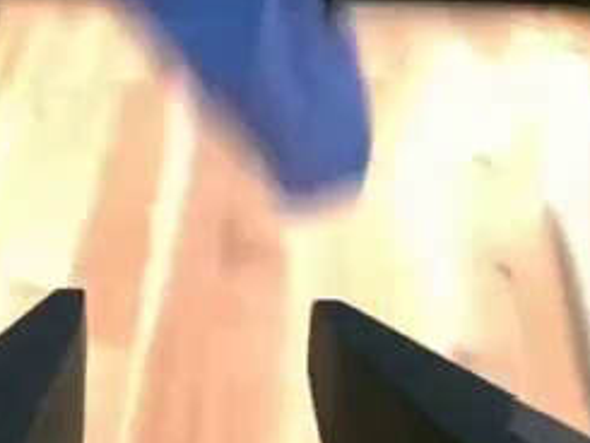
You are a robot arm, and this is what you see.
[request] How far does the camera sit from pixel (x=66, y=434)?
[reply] 83 mm.
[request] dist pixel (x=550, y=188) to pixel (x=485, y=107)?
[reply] 84 mm.
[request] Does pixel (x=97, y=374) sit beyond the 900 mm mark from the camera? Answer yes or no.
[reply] No.
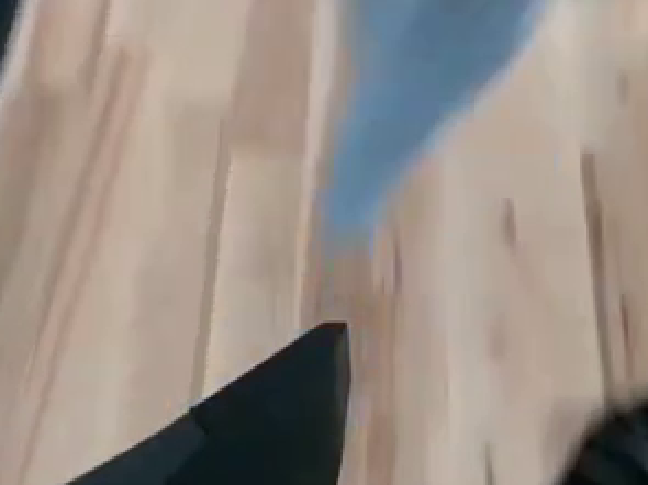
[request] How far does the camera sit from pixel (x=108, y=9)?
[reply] 491 mm.
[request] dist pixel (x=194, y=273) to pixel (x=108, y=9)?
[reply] 197 mm.
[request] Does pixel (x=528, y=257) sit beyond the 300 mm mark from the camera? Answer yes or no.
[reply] Yes.
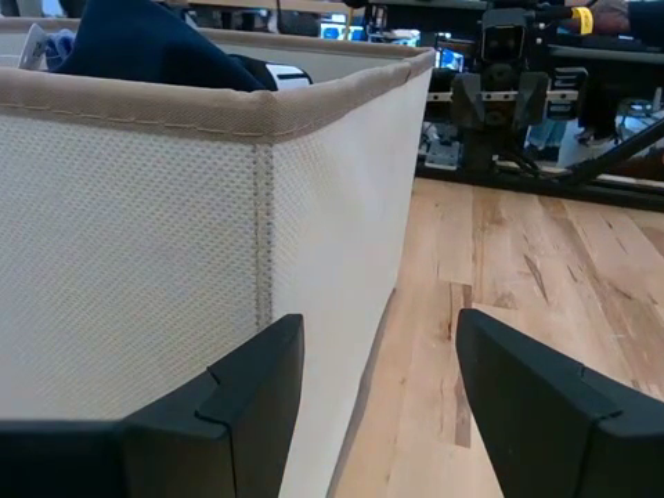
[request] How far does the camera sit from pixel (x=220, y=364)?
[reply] 76 mm.
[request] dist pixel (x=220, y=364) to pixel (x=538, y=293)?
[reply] 389 mm.
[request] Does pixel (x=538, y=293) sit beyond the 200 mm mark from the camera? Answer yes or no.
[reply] Yes.
